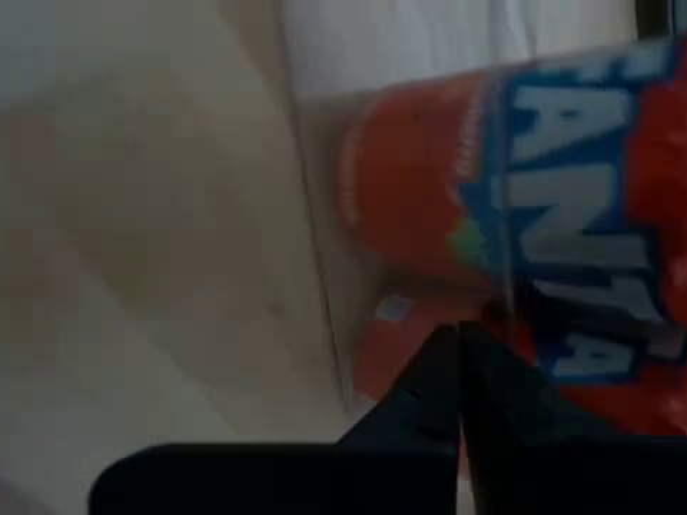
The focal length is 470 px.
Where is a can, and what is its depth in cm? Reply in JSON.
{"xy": [636, 133], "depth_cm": 9.0}
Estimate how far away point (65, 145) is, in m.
0.111
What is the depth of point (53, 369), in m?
0.116
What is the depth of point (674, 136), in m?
0.086
